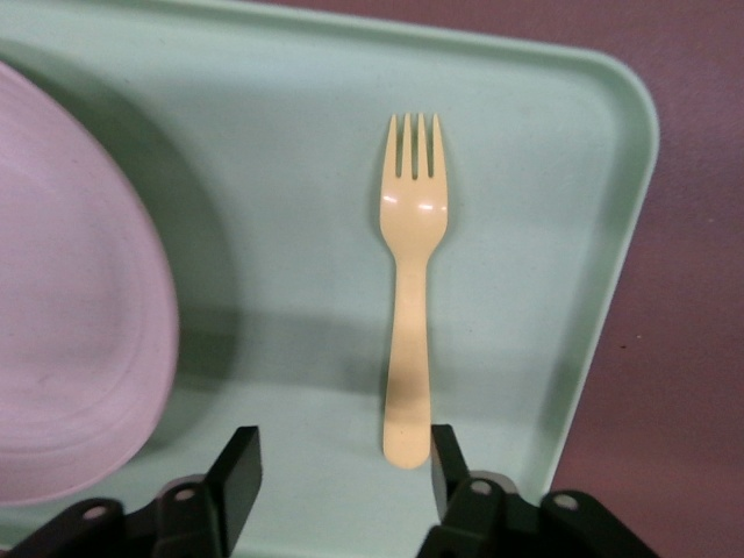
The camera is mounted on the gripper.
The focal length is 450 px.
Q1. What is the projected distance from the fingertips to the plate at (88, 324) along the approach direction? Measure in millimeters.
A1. around 39 mm

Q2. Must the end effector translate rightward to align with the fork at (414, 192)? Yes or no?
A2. yes

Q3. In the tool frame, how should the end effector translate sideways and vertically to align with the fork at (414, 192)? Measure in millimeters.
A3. 26 mm to the right; 92 mm up

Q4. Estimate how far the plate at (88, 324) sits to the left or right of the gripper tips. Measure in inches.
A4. 4.5 in to the left

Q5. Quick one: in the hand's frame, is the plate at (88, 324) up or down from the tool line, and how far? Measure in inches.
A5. 1.4 in up

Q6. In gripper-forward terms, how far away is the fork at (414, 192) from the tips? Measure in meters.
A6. around 0.014 m

